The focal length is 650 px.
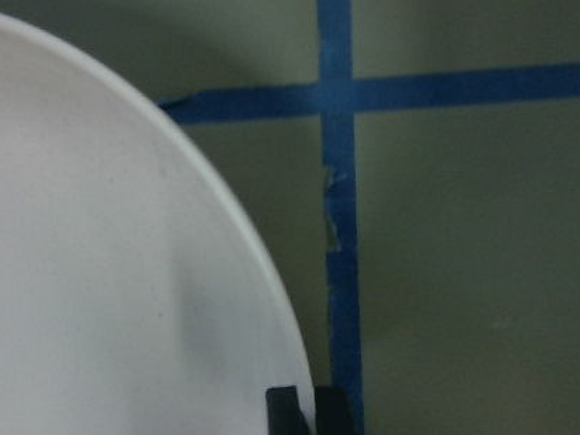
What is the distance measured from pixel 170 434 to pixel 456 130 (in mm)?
128

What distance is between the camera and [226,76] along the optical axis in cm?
19.7

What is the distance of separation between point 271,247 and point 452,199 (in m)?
0.058

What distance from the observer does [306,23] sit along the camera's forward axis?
19.4cm

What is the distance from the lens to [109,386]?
20.5 centimetres

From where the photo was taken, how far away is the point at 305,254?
0.685 feet

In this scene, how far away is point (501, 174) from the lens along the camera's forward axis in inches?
8.03

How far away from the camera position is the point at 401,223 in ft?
0.679

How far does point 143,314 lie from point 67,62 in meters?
0.077

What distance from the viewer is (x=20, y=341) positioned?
205 mm

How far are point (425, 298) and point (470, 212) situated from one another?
0.031 meters

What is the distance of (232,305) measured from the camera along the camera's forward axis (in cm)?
19.0

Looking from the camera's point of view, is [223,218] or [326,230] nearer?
[223,218]

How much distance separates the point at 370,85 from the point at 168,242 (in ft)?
0.252

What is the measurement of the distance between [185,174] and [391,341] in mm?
87

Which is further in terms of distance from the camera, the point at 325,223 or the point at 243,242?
the point at 325,223

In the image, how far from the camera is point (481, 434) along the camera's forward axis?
22.2 centimetres

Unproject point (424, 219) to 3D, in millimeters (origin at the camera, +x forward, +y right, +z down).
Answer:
(207, 42, 1)

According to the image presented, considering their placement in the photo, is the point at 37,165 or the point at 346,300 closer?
the point at 37,165

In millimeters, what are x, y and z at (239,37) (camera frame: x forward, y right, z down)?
(195, -15, -54)

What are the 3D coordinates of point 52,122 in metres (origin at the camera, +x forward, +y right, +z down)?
(0.184, -0.068, -0.027)
